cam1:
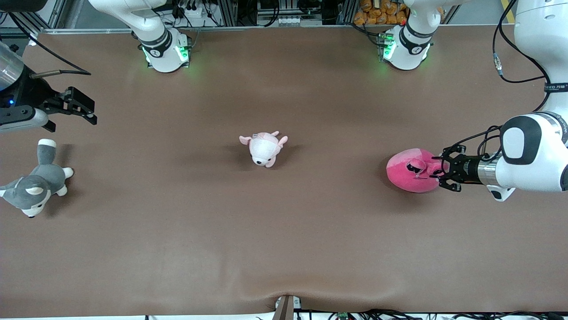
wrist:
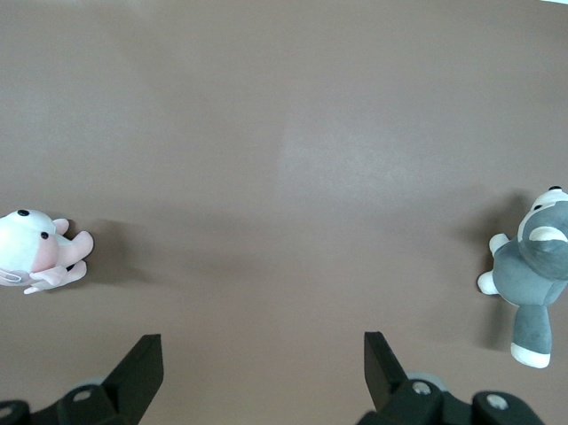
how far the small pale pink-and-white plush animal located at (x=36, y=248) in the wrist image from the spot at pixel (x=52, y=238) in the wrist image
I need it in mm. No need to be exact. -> 32 millimeters
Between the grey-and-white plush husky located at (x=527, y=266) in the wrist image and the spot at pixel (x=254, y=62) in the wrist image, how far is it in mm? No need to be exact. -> 560 millimeters
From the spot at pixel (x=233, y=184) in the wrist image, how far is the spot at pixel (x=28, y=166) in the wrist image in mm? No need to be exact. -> 379 millimeters
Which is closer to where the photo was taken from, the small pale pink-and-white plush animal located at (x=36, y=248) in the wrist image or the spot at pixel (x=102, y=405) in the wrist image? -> the spot at pixel (x=102, y=405) in the wrist image
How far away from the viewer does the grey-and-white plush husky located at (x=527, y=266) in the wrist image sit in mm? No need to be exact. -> 530 millimeters
